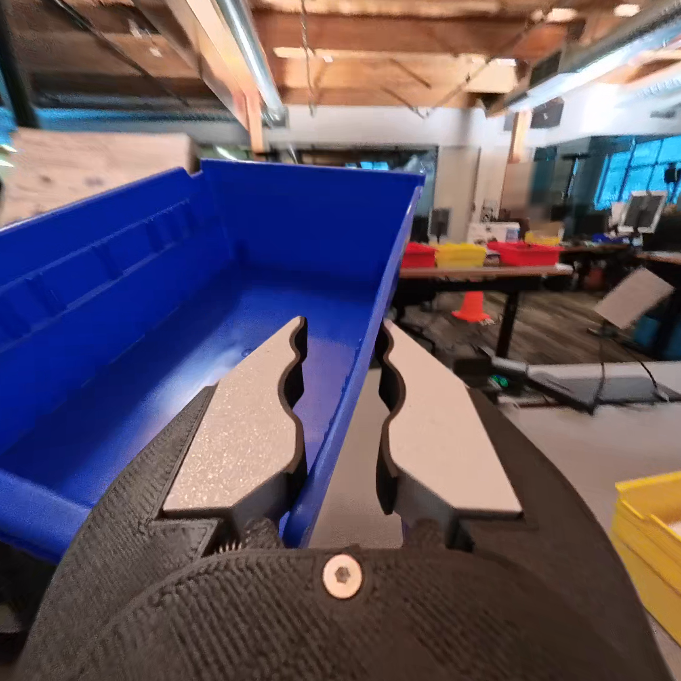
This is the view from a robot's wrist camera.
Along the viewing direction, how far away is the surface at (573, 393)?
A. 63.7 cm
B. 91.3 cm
A. 63.7 cm
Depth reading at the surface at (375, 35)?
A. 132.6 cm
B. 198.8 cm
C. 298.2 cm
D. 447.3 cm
D. 447.3 cm
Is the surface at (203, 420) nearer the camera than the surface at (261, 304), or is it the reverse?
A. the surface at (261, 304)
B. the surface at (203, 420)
B. the surface at (203, 420)
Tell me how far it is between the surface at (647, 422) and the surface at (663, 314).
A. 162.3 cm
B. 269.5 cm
B. 269.5 cm
